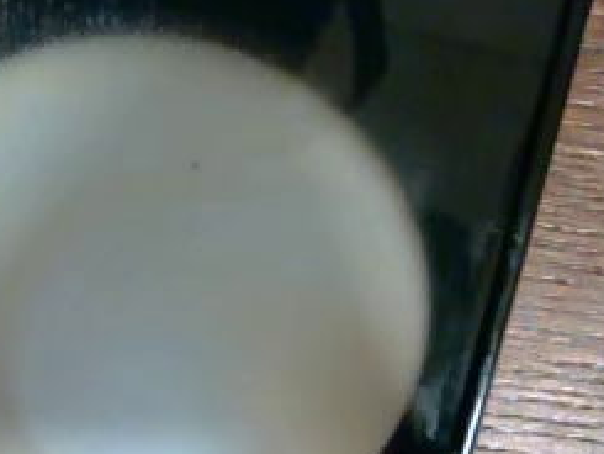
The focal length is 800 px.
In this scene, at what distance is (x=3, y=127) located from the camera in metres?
0.07

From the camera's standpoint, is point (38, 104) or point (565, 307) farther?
point (565, 307)

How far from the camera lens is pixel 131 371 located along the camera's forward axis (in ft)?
0.24

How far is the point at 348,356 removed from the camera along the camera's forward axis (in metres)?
0.08

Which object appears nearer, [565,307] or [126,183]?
[126,183]

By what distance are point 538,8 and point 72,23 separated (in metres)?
0.04

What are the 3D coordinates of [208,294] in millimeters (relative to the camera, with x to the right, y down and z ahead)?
(-9, 6, 73)

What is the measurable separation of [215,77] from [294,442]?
0.04 meters

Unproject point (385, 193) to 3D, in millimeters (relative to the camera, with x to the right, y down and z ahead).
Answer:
(7, -3, 75)

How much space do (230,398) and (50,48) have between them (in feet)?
0.12

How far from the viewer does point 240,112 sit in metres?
0.07

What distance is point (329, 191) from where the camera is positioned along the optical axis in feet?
0.24

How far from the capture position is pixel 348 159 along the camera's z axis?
0.07 m

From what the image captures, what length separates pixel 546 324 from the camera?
0.09m

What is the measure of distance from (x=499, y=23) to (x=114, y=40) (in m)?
0.03

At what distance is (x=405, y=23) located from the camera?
71 millimetres

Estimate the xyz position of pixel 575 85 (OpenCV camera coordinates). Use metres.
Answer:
(0.025, -0.013, 0.084)

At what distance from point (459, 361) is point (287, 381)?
0.058ft

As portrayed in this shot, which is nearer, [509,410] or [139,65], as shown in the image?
[139,65]

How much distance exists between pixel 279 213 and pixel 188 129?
0.01 m

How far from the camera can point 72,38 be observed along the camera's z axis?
6.5cm
